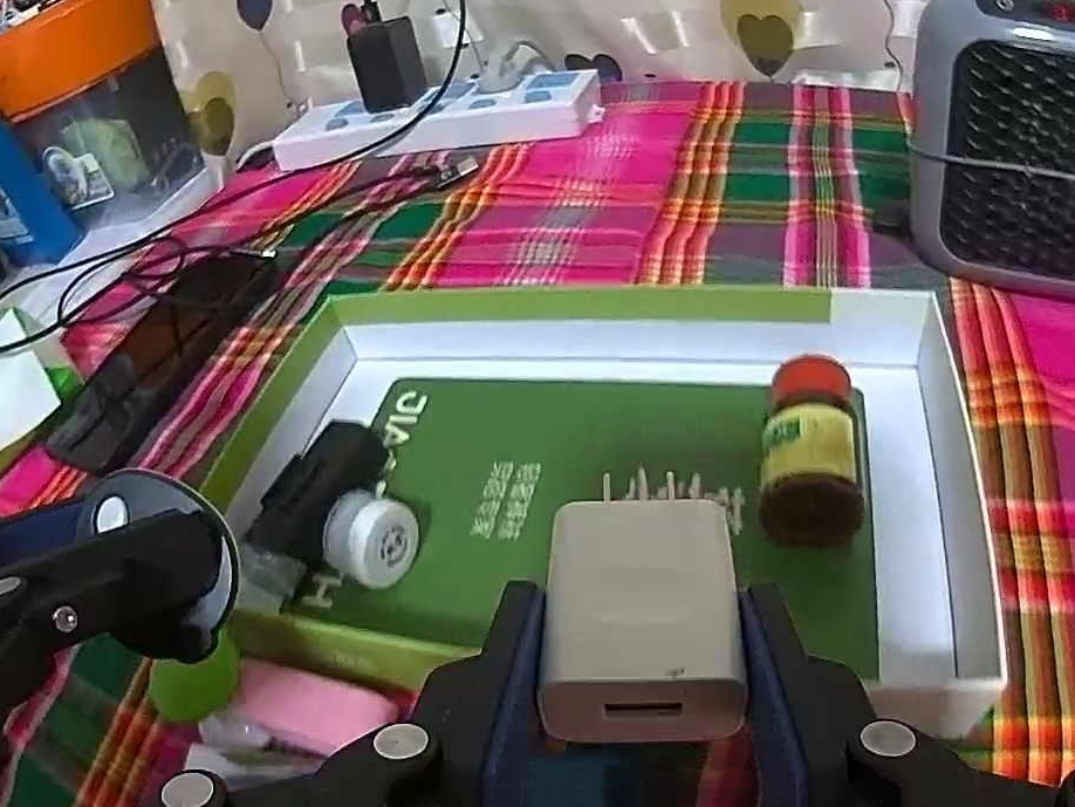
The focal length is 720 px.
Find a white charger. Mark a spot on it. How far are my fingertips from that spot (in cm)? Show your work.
Where the fingertips would meet: at (640, 619), depth ~ 12.9 cm
White charger: at (643, 627), depth ~ 10.8 cm
Forward = object depth - fingertip depth = 10.8 - 12.9 = -2.1 cm
Right of the fingertips ~ 0.0 cm
Down from the fingertips ~ -0.5 cm
Distance = sqrt(forward**2 + right**2 + down**2) = sqrt((-2.1)**2 + 0.0**2 + (-0.5)**2) = 2.2 cm
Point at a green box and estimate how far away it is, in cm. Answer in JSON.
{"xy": [974, 574], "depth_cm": 17.1}
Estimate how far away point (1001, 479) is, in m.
0.219
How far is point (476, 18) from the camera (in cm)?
49.9
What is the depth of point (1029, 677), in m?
0.170
